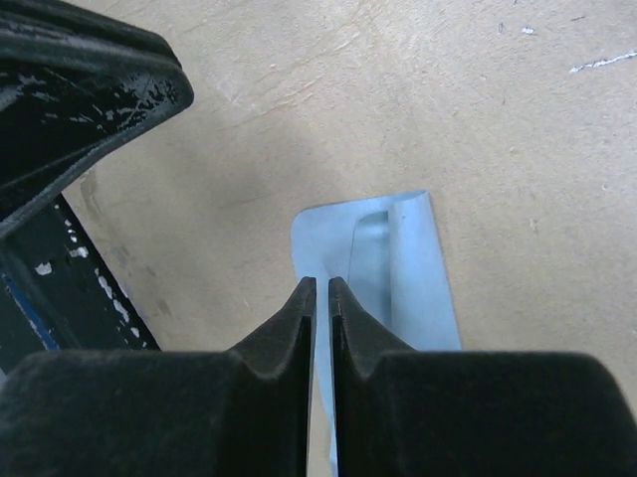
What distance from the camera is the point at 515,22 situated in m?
0.128

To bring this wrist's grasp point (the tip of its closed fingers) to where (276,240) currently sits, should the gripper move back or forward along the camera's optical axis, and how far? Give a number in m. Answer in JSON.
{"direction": "forward", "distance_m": 0.023}

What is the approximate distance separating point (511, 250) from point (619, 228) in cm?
3.4

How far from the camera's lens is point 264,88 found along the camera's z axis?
160mm

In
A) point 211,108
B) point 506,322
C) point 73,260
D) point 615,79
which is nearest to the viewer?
point 615,79

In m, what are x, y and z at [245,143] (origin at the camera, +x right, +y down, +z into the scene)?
(-0.034, -0.043, 0.168)

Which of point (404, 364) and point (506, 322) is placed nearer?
point (404, 364)

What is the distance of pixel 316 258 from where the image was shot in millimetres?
168

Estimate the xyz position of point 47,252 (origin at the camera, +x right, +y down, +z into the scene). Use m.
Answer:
(-0.155, 0.005, 0.215)

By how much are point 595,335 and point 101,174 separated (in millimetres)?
230

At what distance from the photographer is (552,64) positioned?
0.416ft

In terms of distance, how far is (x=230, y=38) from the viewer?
160 mm

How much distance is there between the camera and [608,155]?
0.417 feet

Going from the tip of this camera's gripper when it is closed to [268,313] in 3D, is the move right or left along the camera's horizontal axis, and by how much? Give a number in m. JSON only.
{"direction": "left", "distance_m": 0.025}

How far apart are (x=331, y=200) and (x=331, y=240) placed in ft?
0.056

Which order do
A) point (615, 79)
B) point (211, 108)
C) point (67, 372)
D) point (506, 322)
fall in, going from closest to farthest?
1. point (67, 372)
2. point (615, 79)
3. point (506, 322)
4. point (211, 108)

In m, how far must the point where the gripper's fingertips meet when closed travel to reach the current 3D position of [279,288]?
0.034

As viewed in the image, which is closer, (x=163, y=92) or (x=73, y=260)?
(x=163, y=92)

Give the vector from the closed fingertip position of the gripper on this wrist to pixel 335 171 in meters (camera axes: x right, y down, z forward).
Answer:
(0.005, -0.045, 0.008)

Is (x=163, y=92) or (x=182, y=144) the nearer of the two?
(x=163, y=92)

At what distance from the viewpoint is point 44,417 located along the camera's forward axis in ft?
0.102

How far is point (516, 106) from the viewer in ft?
0.436

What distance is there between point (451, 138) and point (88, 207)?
183mm

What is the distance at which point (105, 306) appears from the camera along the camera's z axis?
0.211 m

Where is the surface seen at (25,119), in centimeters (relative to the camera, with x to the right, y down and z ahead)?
(-6.3, -2.6, 8.2)

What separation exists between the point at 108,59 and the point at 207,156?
9.2cm

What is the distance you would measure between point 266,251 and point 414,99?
8.8 centimetres
